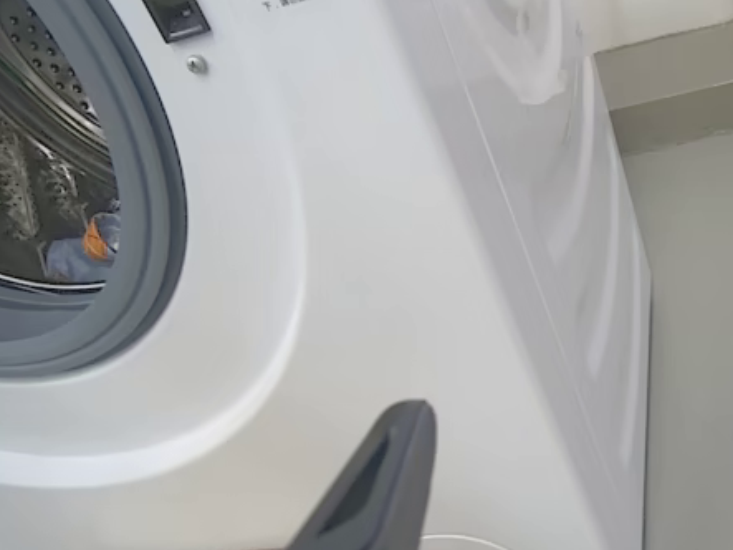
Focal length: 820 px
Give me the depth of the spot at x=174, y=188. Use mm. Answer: 416
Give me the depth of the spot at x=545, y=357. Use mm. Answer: 406
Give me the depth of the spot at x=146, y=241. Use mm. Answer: 434
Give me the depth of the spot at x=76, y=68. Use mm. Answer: 386
